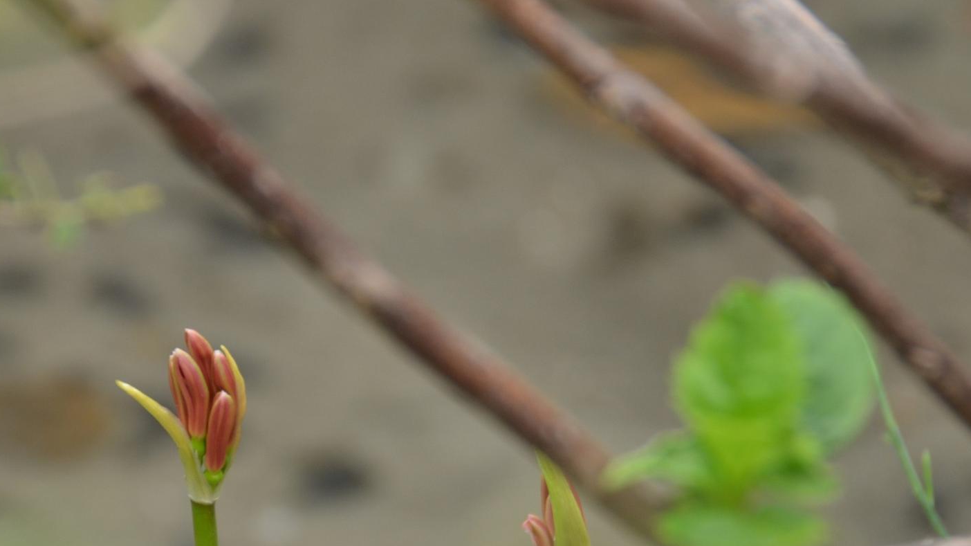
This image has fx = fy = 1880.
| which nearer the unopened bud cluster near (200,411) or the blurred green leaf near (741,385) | the unopened bud cluster |
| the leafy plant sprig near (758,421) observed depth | 16.9 in |
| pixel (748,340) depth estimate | 17.0 in |
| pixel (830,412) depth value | 17.5 in |
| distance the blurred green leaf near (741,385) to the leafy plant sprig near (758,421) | 0.4 in |
